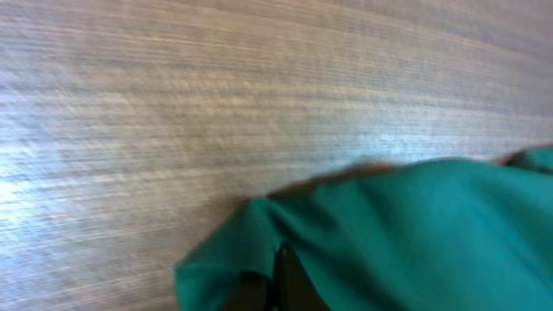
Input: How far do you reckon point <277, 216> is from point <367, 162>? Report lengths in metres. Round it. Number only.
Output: 0.05
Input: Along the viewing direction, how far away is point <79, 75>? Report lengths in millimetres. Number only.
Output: 85
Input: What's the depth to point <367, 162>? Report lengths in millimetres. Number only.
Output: 127
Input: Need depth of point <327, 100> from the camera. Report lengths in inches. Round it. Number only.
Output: 5
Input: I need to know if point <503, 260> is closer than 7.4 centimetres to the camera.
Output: No
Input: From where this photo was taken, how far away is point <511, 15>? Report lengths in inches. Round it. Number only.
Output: 7
